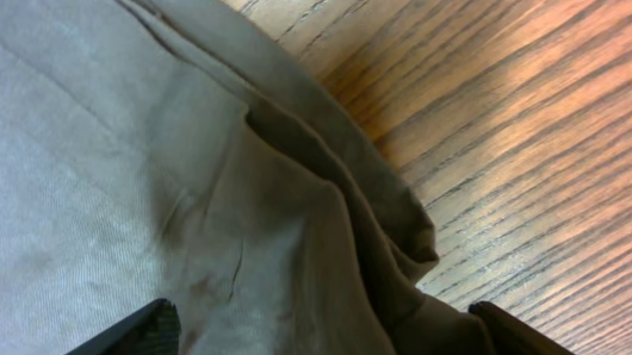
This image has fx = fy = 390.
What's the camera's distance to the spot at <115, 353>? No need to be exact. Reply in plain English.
The distance from the camera to the spot at <115, 353> is 68 mm.
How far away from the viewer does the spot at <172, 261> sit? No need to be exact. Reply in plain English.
The depth at the spot at <172, 261> is 136 mm.
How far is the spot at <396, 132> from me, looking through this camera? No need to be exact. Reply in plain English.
Relative to the camera, the spot at <396, 132> sits at a depth of 120 mm.
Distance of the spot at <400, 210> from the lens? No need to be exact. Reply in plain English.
Measured from the camera, the spot at <400, 210> is 127 mm away.
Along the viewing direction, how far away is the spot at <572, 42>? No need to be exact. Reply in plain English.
In camera coordinates, the spot at <572, 42> has a depth of 110 mm.
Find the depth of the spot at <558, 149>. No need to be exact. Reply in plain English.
From where the picture was taken, the spot at <558, 149> is about 120 mm away.
